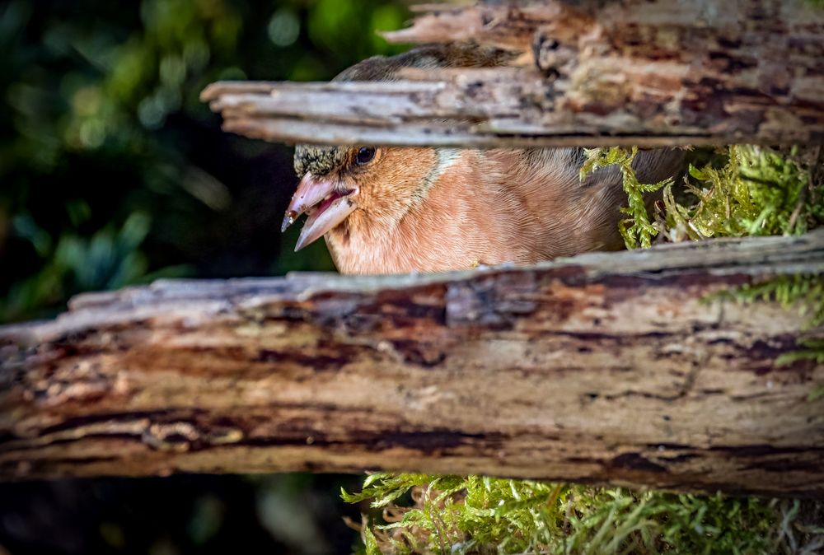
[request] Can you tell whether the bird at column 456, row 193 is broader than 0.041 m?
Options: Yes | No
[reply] Yes
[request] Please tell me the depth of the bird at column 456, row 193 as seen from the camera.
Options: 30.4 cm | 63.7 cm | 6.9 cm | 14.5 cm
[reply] 30.4 cm
